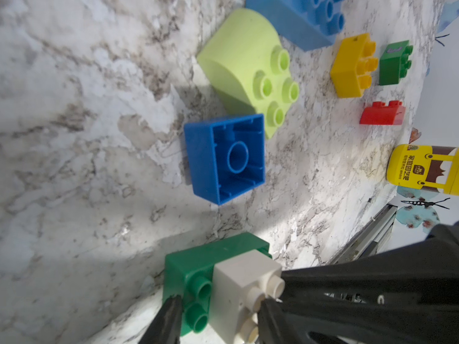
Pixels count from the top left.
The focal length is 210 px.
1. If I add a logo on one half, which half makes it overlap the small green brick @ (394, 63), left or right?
Right
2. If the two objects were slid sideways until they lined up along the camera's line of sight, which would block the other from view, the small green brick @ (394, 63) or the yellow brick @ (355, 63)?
The yellow brick
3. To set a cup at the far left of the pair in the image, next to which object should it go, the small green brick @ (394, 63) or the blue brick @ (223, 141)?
The blue brick
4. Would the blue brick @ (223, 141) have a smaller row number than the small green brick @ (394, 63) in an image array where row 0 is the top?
No
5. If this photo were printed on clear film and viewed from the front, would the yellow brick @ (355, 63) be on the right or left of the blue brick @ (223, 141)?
Right
